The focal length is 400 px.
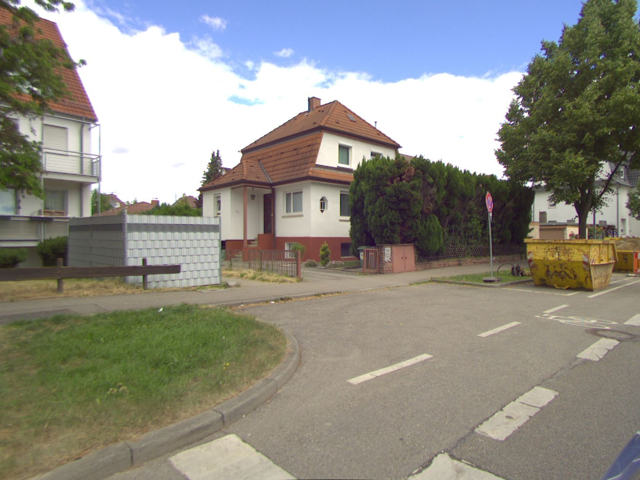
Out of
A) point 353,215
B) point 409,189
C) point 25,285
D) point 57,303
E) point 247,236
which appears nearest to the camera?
point 57,303

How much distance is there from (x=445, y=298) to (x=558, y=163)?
489 inches

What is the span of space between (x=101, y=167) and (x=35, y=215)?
3.29m

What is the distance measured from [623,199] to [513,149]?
32773 mm

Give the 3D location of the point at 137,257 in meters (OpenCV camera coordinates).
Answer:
(-4.44, 0.40, 9.83)

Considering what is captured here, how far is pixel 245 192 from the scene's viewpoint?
21.4 meters

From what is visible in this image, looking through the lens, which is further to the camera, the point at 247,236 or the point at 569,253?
the point at 247,236

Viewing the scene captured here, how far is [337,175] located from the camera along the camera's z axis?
69.0ft

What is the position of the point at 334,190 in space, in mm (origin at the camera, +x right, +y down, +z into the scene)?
(791, -2558, 21340)

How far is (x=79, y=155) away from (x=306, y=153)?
34.3 ft

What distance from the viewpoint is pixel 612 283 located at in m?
13.1

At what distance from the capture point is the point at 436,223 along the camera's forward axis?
16.5 meters

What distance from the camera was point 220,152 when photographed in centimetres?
5463

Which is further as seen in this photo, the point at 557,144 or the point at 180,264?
the point at 557,144

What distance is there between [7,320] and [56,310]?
61 centimetres

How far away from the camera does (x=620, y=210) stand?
142 feet

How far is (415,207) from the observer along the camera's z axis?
15488mm

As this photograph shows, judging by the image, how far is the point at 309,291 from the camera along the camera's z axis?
32.8 feet

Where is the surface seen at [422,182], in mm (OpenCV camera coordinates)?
(4185, -2266, 16081)

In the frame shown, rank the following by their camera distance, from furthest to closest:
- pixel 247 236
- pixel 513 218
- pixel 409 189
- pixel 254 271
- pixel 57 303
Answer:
1. pixel 513 218
2. pixel 247 236
3. pixel 409 189
4. pixel 254 271
5. pixel 57 303

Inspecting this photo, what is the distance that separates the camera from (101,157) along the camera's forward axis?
1833cm

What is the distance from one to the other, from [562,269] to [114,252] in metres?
12.6

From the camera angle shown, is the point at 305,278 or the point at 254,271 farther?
the point at 254,271
